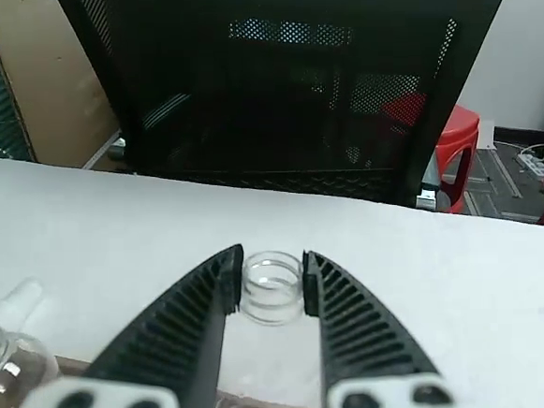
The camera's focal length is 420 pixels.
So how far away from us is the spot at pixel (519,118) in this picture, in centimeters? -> Looks like 202.8cm.
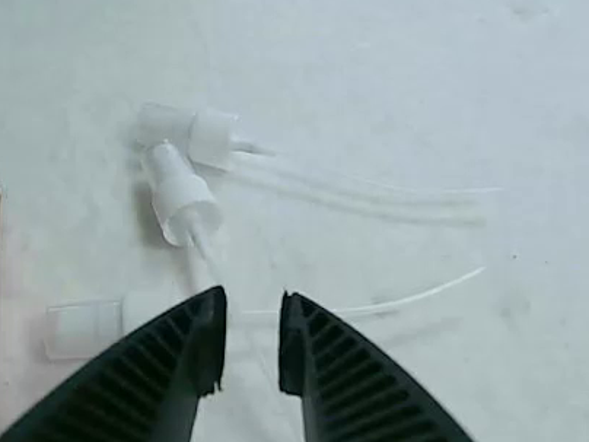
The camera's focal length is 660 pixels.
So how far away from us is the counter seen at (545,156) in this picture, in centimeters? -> Looks like 29.7cm.
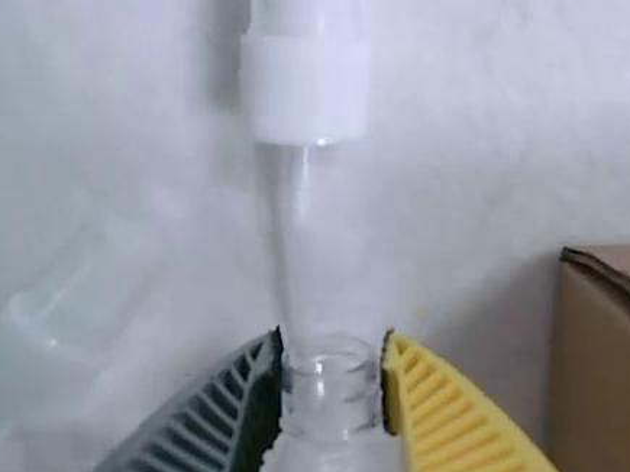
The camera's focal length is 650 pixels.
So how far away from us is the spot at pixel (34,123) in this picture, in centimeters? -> Looks like 13.9cm.
